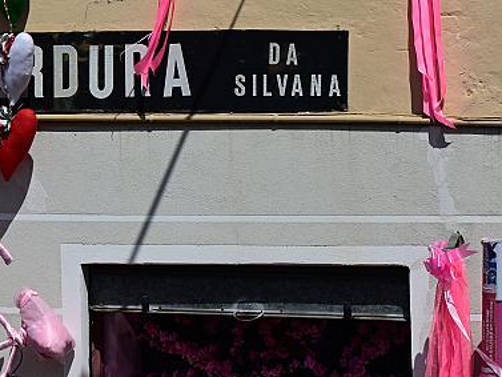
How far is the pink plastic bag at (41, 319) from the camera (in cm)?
1348.0
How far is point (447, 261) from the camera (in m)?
12.920
